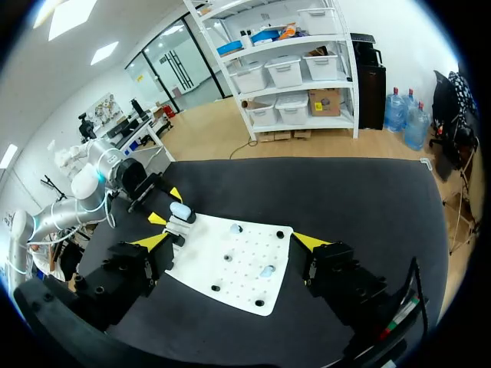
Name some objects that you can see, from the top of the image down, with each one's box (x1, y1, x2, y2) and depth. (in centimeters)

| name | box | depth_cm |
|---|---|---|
| light blue plastic object | [217, 41, 243, 55] | 111.8 |
| white plastic storage bin | [303, 52, 338, 80] | 97.3 |
| white plastic storage bin | [265, 56, 303, 88] | 107.0 |
| white plastic storage bin | [230, 61, 268, 94] | 123.8 |
| white metal shelf | [239, 71, 353, 100] | 97.7 |
| cardboard box | [309, 89, 341, 117] | 127.8 |
| white plastic storage bin | [275, 91, 309, 125] | 134.5 |
| white plastic storage bin | [248, 95, 279, 127] | 156.5 |
| white metal shelf | [252, 108, 354, 133] | 127.0 |
| cardboard box | [294, 130, 311, 138] | 155.6 |
| cardboard box | [274, 130, 292, 140] | 166.3 |
| cardboard box | [256, 132, 275, 143] | 174.9 |
| light blue plastic object | [170, 202, 192, 221] | 32.3 |
| white perforated board | [166, 214, 292, 316] | 25.1 |

